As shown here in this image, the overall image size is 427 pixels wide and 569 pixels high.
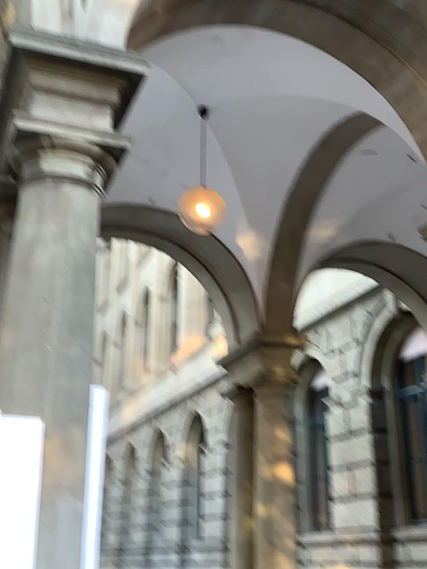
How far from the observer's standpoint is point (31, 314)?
10.7ft

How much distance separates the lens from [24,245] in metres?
3.34

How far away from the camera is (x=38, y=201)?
3.32 meters

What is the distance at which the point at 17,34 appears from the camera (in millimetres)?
3559

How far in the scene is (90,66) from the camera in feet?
11.3

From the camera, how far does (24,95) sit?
3.46m

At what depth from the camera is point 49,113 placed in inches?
133

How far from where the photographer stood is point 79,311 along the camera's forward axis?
3225 millimetres

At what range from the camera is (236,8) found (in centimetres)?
472

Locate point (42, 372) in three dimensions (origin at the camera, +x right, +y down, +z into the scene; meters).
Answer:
(-0.68, 0.35, 3.17)
